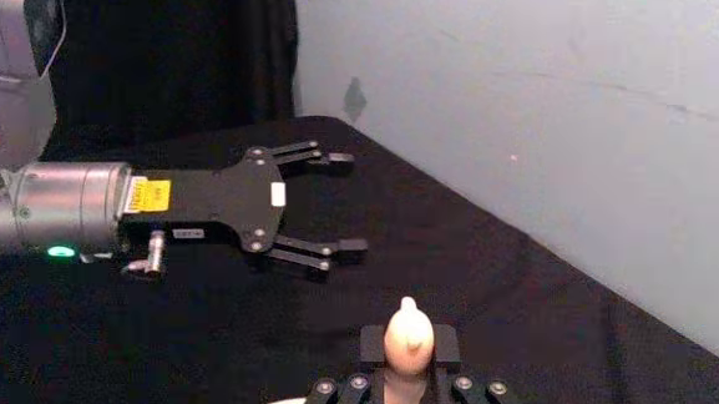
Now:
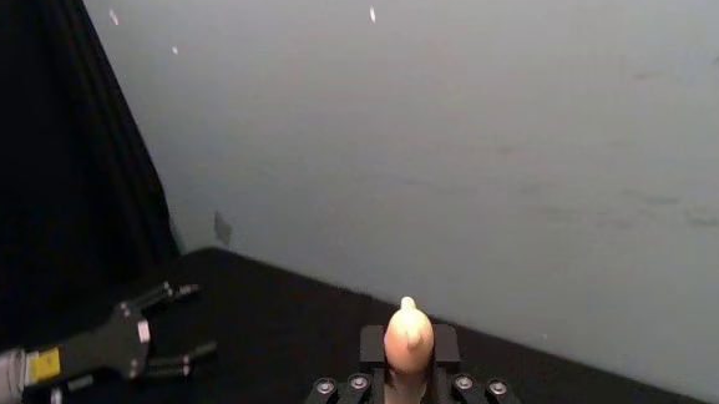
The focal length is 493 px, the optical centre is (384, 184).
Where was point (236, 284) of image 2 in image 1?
[359, 168]
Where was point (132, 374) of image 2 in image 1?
[255, 247]
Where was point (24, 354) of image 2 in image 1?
[129, 174]
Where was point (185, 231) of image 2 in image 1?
[306, 91]
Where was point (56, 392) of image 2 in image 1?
[158, 235]
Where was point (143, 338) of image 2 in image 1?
[276, 204]
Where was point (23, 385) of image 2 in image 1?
[121, 212]
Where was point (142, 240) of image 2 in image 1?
[262, 88]
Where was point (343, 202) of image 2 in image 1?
[541, 110]
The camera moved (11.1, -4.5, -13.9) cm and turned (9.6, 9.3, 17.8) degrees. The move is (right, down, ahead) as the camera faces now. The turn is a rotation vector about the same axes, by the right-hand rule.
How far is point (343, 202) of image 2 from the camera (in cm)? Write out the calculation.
In image 1: (541, 110)
Lens distortion: small
With the camera's turn undone = (541, 110) rotated by (-9.6, -9.3, -17.8) degrees = (440, 163)
Parallax in x = 440 - 343 = 97 px
Pixels from centre = 440 - 384 = 56 px
Depth = (focal length × move right - pixels from centre × move ahead) / parallax = (493 × 11.1 - 56 × (-13.9)) / 97 = (5472.3 - (-778.4)) / 97 = 6250.7 / 97 = 64.4 cm
